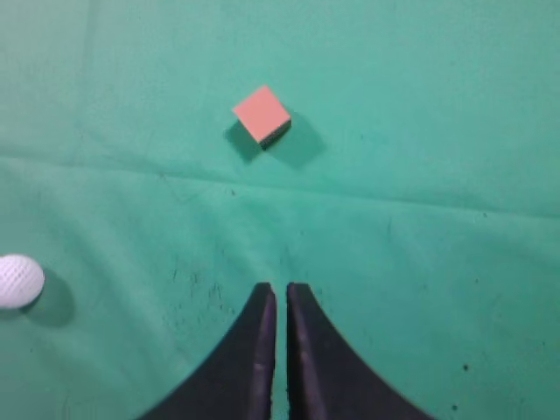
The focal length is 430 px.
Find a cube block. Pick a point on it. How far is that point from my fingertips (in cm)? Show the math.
Where the fingertips would meet: at (277, 284), depth ≈ 12.1 cm
Cube block: at (261, 115), depth ≈ 30.6 cm
Forward = object depth - fingertip depth = 30.6 - 12.1 = 18.5 cm
Right of the fingertips ≈ -1.4 cm
Down from the fingertips ≈ -8.2 cm
Total distance = √(forward² + right² + down²) = √(18.5² + (-1.4)² + (-8.2)²) = 20.3 cm
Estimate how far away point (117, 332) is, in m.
0.324
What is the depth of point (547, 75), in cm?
32.6
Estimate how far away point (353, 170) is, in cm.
32.8
